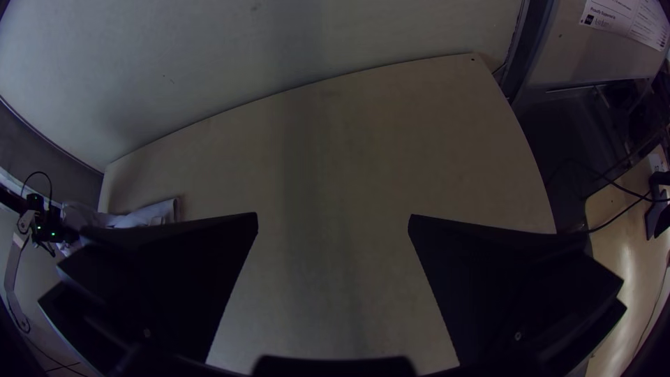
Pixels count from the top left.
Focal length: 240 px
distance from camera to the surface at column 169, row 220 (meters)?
0.389 metres.

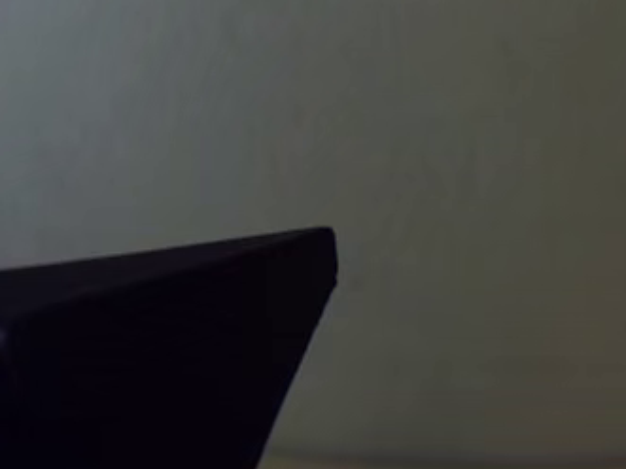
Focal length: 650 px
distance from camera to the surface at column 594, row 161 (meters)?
0.521 metres.

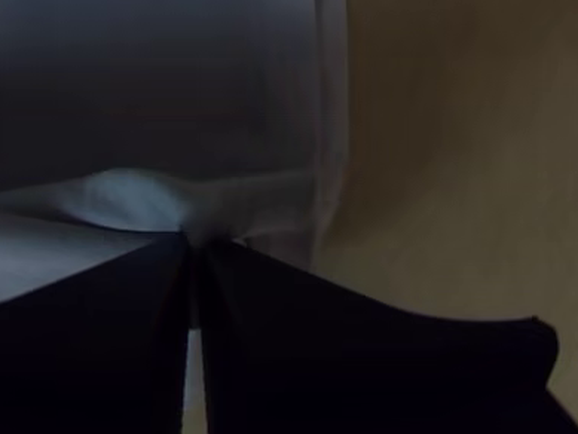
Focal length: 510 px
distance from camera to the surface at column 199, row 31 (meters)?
0.166 metres.

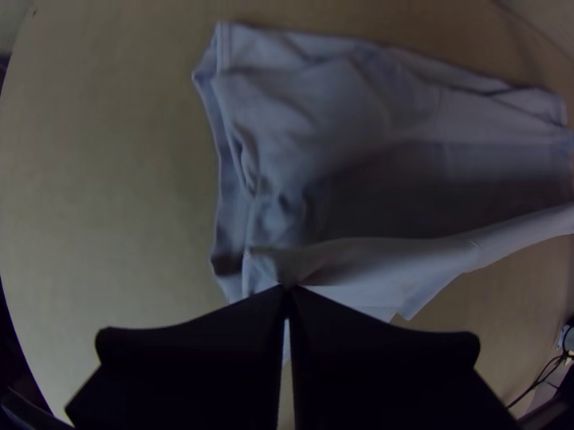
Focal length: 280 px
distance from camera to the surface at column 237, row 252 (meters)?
0.217 metres.

